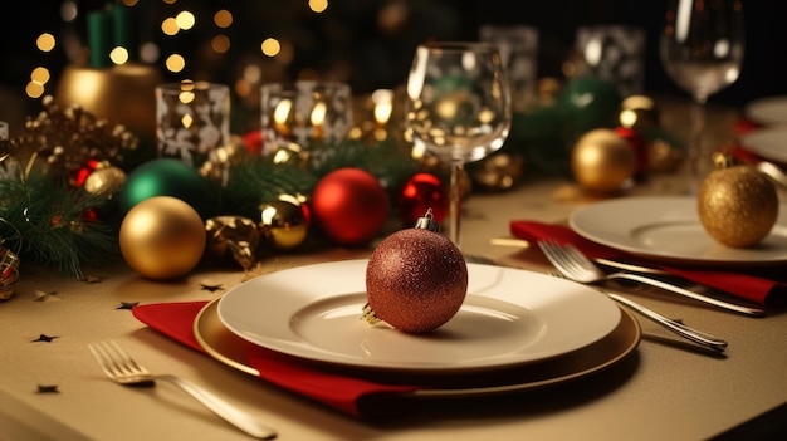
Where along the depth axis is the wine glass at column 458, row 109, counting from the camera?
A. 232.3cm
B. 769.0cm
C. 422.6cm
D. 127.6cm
D
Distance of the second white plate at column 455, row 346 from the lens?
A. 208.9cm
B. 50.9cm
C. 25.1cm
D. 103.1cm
D
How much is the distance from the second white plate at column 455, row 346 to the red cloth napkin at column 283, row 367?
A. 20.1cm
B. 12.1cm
B
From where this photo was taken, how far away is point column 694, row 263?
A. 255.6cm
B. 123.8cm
B
